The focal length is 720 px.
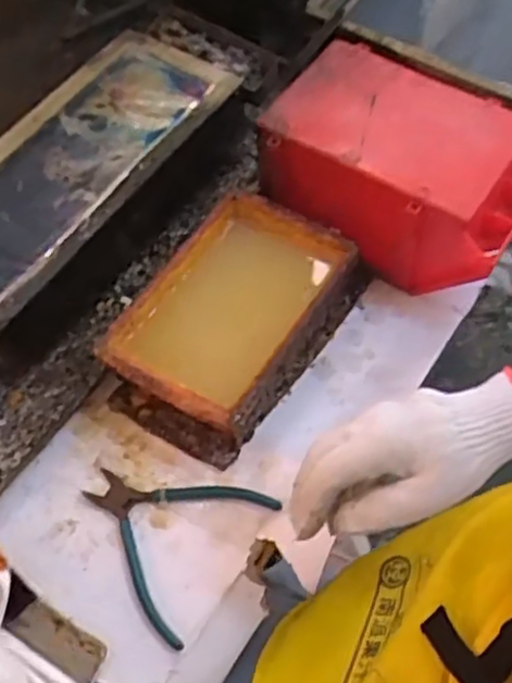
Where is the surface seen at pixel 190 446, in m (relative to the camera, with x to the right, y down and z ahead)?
(-0.053, 0.087, 0.599)

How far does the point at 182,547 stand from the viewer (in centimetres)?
55.9

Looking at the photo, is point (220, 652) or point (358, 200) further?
point (358, 200)

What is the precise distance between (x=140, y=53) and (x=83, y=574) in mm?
488

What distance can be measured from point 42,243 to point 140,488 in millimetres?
216

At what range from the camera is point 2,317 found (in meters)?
0.578

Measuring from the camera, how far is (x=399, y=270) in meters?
0.636

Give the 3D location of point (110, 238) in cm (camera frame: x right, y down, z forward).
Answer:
(-13.0, -9.3, 67.1)

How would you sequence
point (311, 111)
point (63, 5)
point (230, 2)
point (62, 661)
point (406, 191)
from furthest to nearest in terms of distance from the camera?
point (230, 2)
point (63, 5)
point (311, 111)
point (406, 191)
point (62, 661)

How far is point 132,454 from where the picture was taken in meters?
0.601

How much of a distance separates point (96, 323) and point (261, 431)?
0.185 metres

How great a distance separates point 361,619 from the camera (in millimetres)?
587

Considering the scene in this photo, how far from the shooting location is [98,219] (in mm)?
623

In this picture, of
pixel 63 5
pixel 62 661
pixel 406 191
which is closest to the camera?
pixel 62 661

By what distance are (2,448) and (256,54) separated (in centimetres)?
45.1

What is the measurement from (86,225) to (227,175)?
0.200m

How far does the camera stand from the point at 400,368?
2.032ft

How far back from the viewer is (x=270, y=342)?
2.927 ft

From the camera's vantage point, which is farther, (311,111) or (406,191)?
(311,111)

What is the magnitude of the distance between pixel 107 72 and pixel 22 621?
49.2cm

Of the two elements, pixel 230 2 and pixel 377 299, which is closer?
pixel 377 299

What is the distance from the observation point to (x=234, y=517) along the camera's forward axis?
1.856 ft

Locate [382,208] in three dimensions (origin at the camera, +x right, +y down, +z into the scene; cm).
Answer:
(10.5, -11.0, 59.2)
